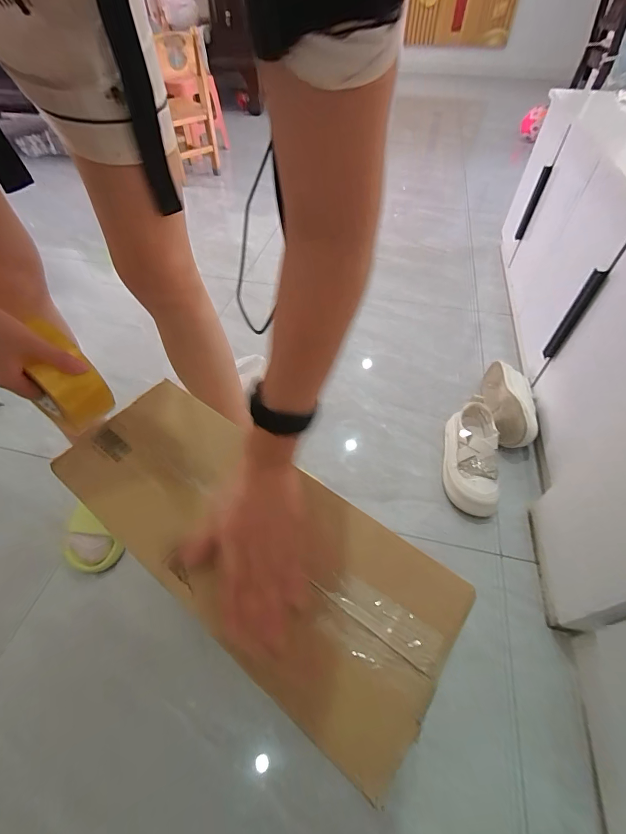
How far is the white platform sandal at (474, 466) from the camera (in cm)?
79.8
